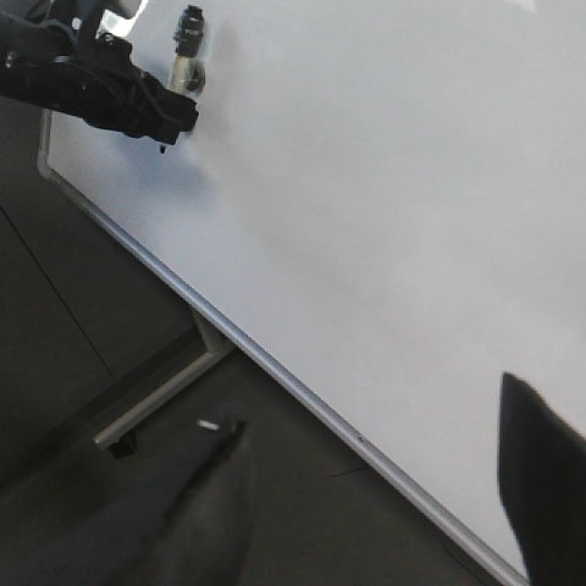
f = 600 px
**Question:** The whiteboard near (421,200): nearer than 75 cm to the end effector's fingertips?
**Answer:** Yes

